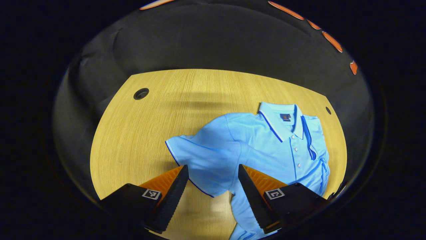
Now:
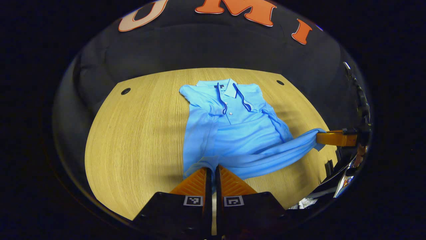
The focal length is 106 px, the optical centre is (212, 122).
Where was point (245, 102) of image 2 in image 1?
[311, 147]
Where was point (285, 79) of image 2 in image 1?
[330, 104]
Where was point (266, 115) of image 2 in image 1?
[321, 162]
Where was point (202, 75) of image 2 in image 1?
[260, 87]
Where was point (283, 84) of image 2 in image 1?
[330, 113]
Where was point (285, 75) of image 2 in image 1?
[330, 99]
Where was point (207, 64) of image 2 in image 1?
[265, 71]
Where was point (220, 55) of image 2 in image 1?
[285, 64]
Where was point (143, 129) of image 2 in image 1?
hidden
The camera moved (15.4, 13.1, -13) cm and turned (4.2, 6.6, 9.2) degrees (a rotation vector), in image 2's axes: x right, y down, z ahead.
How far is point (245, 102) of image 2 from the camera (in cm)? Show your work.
Same point in image 1: (311, 147)
Lens distortion: too large to triangulate
Depth: about 35.1 cm
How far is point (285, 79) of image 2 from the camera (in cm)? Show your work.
Same point in image 1: (330, 104)
Lens distortion: too large to triangulate
Depth: about 55.5 cm
